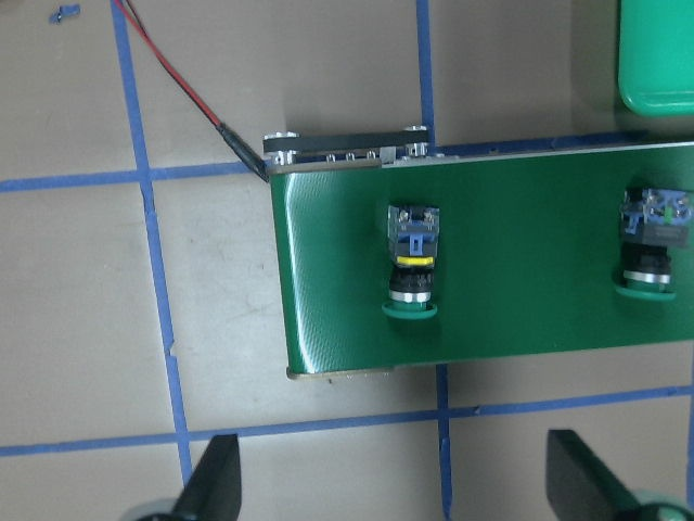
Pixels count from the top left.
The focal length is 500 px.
- front-most of point <592, 383>, point <169, 65>: Point <169, 65>
- measured depth of point <48, 87>: 15.8 inches
- point <655, 229> camera distance: 14.0 inches
